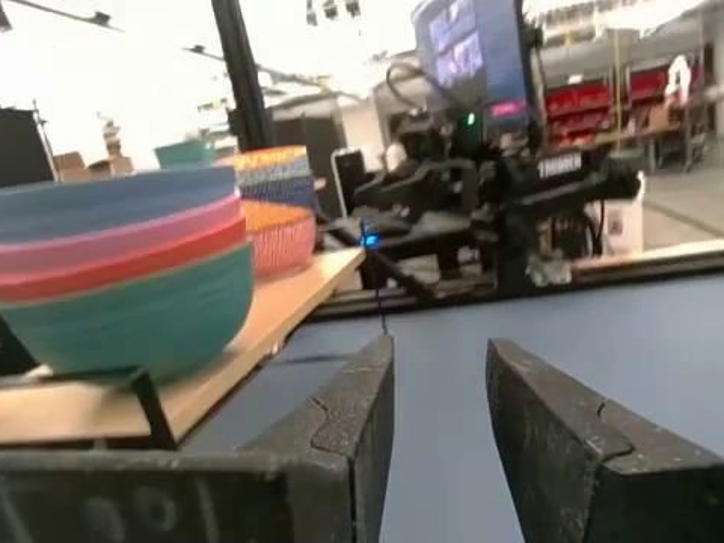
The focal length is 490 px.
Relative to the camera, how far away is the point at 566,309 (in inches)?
25.69

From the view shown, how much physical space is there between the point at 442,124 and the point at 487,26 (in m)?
0.503

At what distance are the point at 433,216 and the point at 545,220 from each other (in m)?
0.263

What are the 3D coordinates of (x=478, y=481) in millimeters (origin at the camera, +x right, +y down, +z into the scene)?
(89, 160, 360)

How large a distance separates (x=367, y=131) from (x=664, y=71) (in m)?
2.777

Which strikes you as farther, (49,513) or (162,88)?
(162,88)

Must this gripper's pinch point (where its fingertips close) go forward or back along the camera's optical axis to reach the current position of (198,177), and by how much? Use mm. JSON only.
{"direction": "forward", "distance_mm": 175}

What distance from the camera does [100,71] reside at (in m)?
3.303

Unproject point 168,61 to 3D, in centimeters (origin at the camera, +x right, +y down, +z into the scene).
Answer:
(-134.9, -147.4, 346.9)

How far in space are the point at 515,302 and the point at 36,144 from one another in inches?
88.21

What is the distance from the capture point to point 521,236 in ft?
2.445

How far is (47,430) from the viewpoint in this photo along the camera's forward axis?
0.268 meters

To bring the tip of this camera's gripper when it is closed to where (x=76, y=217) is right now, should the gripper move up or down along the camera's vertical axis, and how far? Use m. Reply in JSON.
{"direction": "up", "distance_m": 0.046}

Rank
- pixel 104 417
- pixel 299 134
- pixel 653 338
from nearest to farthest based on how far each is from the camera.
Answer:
pixel 104 417, pixel 653 338, pixel 299 134

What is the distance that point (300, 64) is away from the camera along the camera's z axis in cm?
378.2

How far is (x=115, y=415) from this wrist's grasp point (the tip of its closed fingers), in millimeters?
229

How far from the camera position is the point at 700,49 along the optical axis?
4.031 m

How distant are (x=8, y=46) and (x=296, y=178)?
3.490 m

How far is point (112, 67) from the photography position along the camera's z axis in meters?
3.329

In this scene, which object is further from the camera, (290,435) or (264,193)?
(264,193)

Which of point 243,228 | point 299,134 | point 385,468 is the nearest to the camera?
point 385,468

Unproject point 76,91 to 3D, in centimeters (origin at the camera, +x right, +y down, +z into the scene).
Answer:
(-185.4, -117.4, 325.9)

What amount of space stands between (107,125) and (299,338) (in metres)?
3.221

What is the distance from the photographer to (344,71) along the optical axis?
3.811 meters

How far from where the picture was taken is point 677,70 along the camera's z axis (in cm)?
412.4

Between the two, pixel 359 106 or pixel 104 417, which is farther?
pixel 359 106

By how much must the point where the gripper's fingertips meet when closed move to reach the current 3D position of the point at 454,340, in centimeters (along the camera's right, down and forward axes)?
(10.7, 7.3, 53.1)
